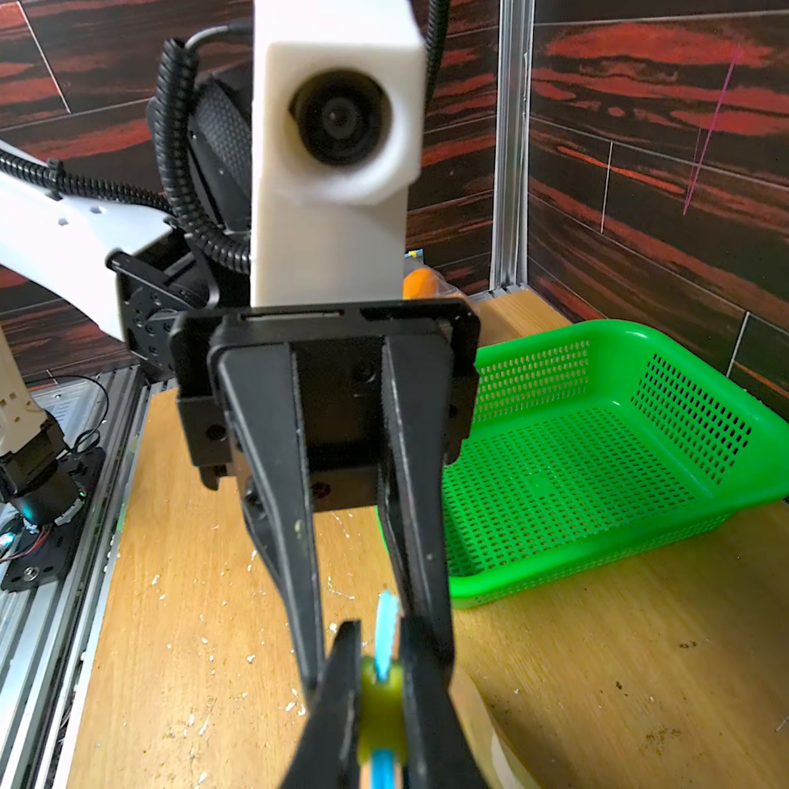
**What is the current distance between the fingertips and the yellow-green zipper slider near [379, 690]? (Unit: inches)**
0.6 in.

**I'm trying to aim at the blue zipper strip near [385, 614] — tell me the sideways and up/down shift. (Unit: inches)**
Right 0.1 in, up 0.3 in.

